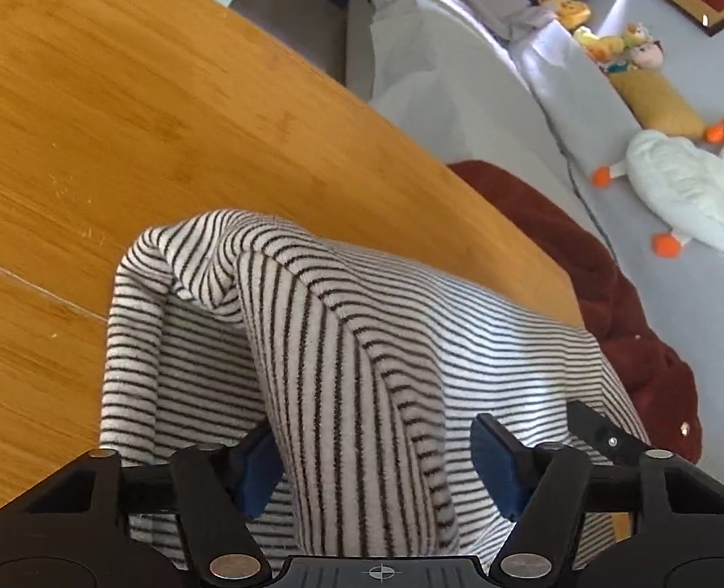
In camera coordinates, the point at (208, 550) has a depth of 64 mm.
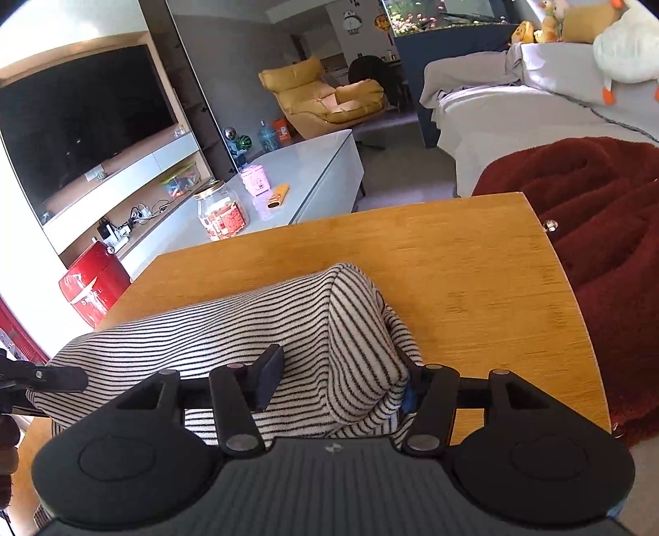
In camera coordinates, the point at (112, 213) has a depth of 1962 mm.
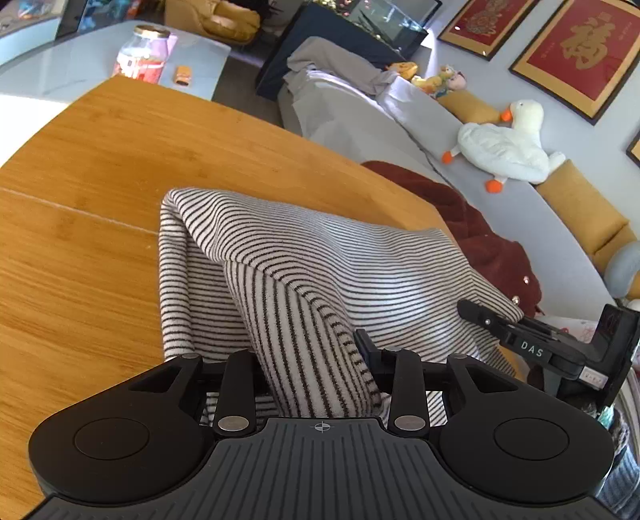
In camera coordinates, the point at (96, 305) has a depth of 123 mm.
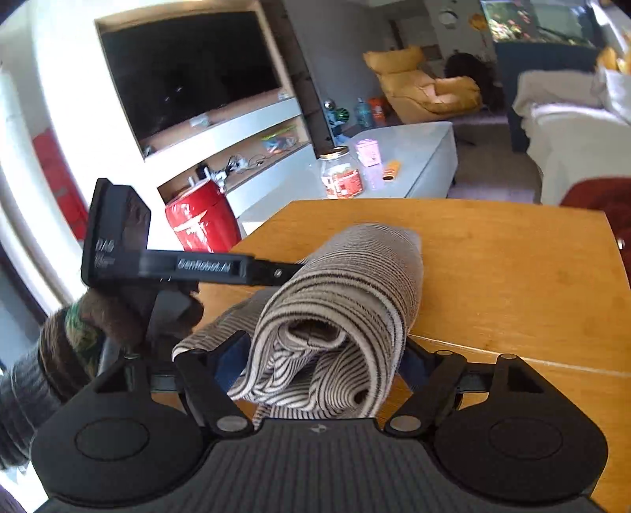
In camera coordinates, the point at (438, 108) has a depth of 1834 mm.
